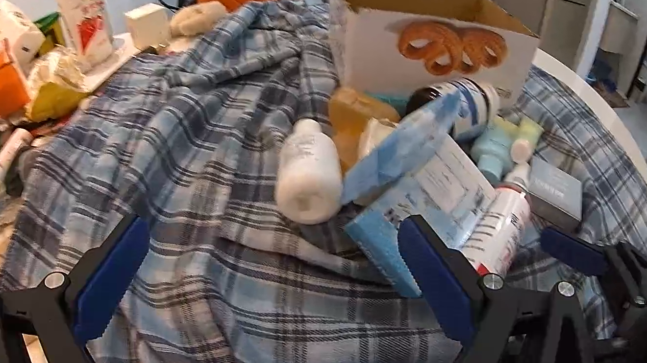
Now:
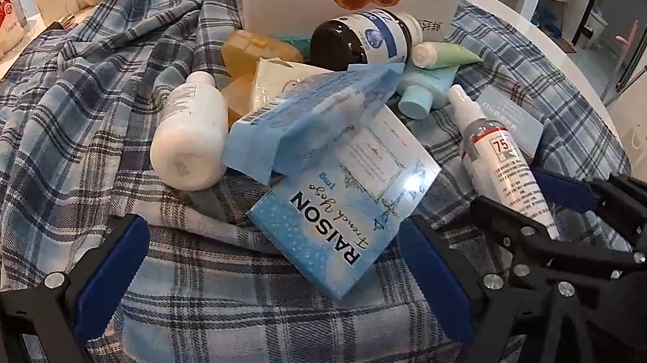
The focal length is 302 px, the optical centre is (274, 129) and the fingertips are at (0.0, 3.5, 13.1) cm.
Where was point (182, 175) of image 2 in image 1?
[302, 210]
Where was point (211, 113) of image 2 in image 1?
[330, 160]
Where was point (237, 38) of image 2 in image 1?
[343, 94]
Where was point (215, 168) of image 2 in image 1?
[332, 207]
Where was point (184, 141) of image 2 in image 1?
[309, 182]
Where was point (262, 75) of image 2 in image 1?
[373, 133]
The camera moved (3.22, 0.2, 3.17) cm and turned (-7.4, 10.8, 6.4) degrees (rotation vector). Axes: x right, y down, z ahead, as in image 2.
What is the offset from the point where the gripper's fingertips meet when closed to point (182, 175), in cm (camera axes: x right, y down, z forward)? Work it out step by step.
Same point in image 1: (302, 210)
Lens distortion: too large to triangulate
Estimated depth ≈ 13.8 cm
Right of the camera ≈ -4.4 cm
Down from the camera ≈ 2.2 cm
Offset = (right, down, depth) - fingertips = (-4.4, 2.2, 13.8) - (0.0, 3.5, 13.1) = (-4.4, -1.3, 0.7) cm
Between the fingers? maybe
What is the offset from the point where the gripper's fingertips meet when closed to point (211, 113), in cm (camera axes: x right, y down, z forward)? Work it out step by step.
Same point in image 1: (330, 160)
Lens distortion: small
Corrected for the turn = (330, 160) rotated by (7.4, -10.8, -6.4) degrees = (273, 118)
Disparity in x = 273 - 211 = 62 px
Pixels from centre = 273 - 274 = -1 px
Depth = (focal length * move right - pixels from centre * move ahead) / disparity = (302 * 3.22 - (-1) * 3.17) / 62 = (972.44 - (-3.17)) / 62 = 975.61 / 62 = 15.7 cm
Right of the camera = (x - centre x) * depth / focal length = (211 - 274) * 15.7 / 302 = -3.3 cm
Down from the camera = (y - centre y) * depth / focal length = (113 - 129) * 15.7 / 302 = -0.8 cm
Offset = (right, down, depth) - fingertips = (-3.3, -0.8, 15.7) - (0.0, 3.5, 13.1) = (-3.3, -4.3, 2.6) cm
Between the fingers? no
